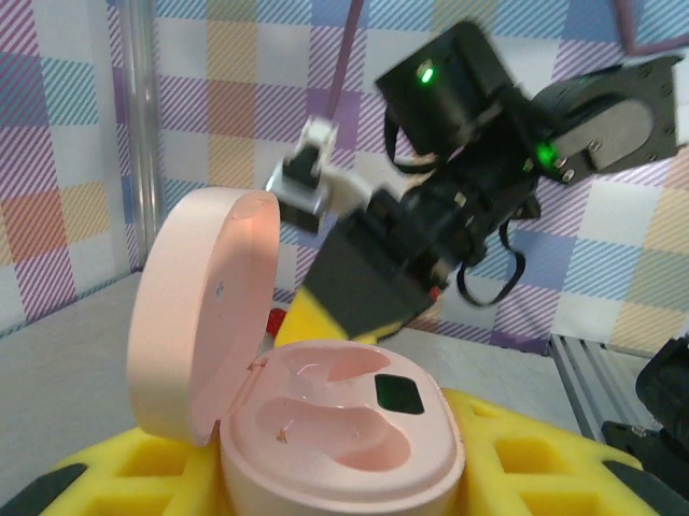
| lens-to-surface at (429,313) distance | 0.725 m |
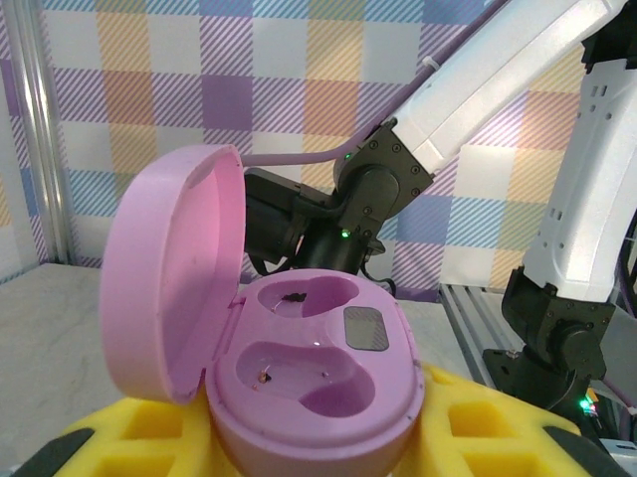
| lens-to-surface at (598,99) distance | 0.312 m |
